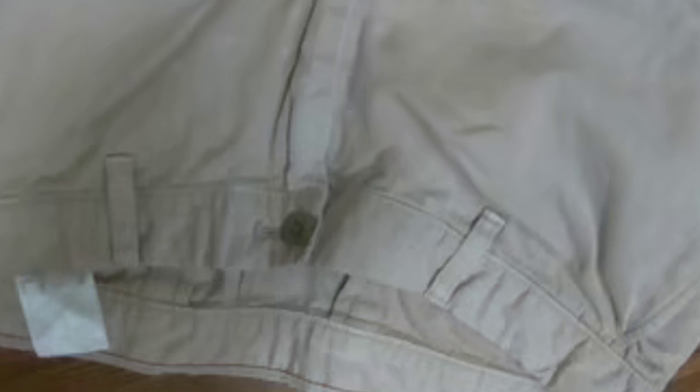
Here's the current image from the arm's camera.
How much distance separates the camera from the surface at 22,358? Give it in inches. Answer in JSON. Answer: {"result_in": 13.6}
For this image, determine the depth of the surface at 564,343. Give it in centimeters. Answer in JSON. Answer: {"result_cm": 38.5}
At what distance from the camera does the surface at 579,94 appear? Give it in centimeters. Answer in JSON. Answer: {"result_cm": 36.3}
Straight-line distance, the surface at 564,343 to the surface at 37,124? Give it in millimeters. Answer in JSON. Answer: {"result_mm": 293}
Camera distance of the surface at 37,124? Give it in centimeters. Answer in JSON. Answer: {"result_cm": 32.8}
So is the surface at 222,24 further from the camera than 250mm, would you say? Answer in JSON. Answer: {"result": true}
